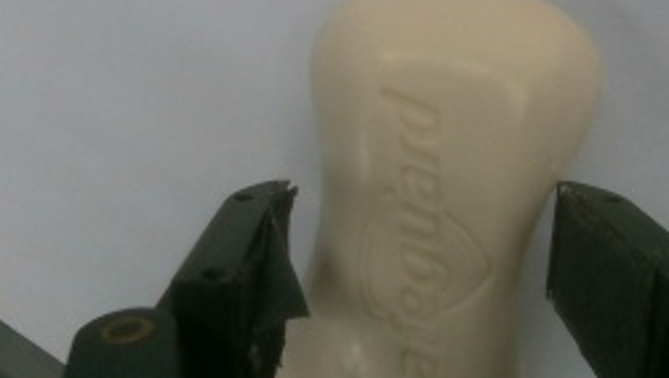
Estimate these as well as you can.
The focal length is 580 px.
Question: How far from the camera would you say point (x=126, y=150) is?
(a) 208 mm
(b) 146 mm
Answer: b

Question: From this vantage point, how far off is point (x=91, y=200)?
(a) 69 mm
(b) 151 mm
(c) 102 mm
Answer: b

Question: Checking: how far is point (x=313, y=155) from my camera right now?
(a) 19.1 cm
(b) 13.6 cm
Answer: b

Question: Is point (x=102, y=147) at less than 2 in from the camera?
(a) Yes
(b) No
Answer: b

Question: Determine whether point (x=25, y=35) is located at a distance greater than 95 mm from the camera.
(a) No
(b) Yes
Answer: b

